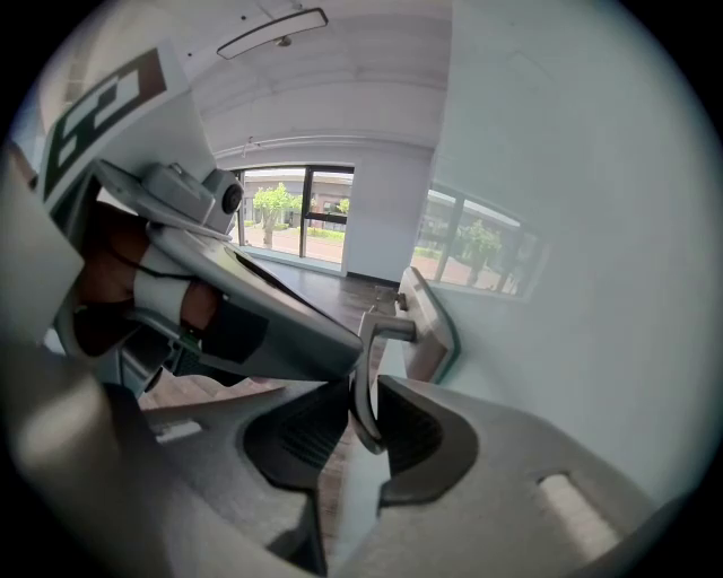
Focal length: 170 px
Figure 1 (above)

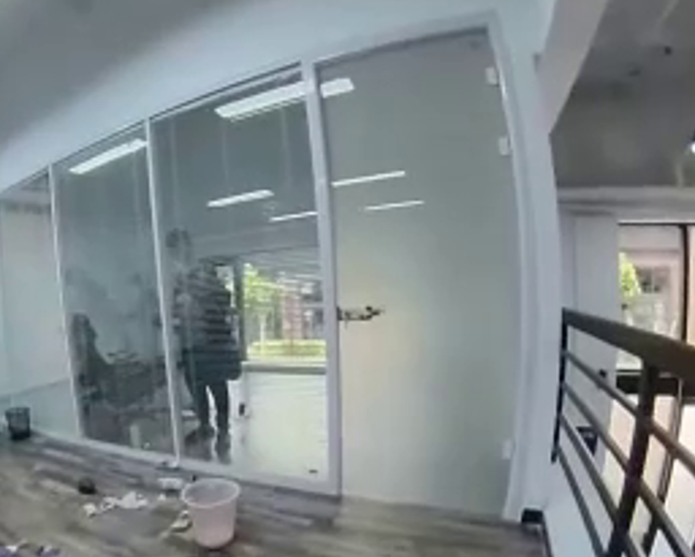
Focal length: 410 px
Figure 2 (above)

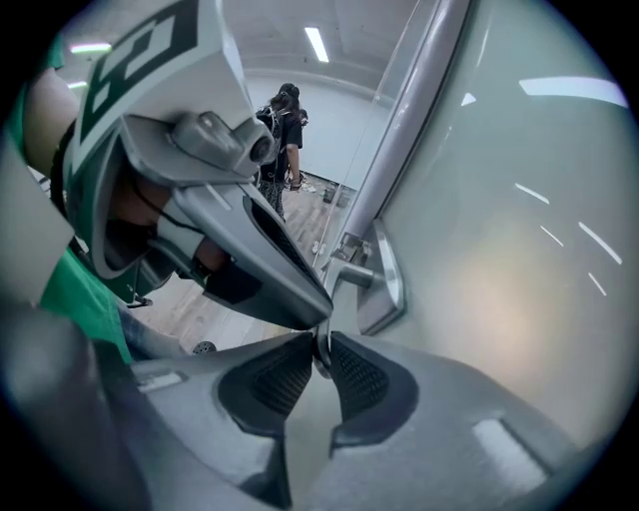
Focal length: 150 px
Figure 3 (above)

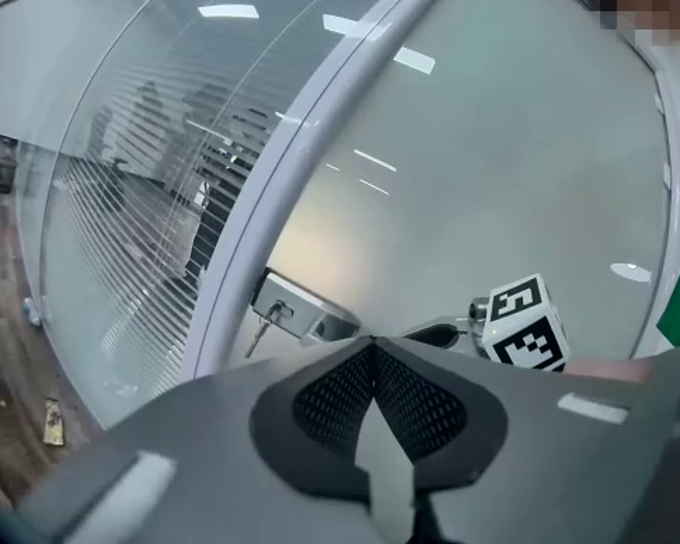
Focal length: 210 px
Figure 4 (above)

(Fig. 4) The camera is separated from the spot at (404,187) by 0.29m.
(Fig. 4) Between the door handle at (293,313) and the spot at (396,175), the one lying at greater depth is the door handle at (293,313).
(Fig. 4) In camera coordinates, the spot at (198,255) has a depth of 0.35m.
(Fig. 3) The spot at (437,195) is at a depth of 0.11m.
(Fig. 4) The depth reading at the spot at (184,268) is 0.36m.
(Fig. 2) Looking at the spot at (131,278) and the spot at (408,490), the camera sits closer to the spot at (408,490).
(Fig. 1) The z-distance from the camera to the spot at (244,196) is 2.83m.
